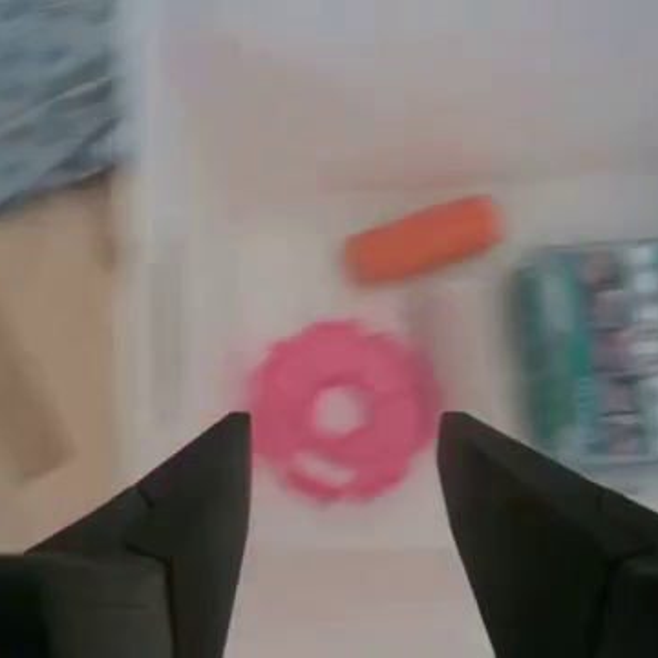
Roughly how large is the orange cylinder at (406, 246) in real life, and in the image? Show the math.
Physical size ≈ 11.2 cm
Opposite edges: (346, 268), (498, 215)
Size in the image = √((498 − 346)² + (268 − 215)²) = 161 px
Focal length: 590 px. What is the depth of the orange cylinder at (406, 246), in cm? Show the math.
Depth = focal length × physical size / size in the image = 590 × 11.2 / 161 = 41.0 cm
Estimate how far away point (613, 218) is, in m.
0.433
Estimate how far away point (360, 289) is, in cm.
43.6
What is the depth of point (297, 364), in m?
0.427
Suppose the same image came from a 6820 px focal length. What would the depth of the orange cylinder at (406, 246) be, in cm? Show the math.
Depth = focal length × physical size / size in the image = 6820 × 11.2 / 161 = 474.4 cm
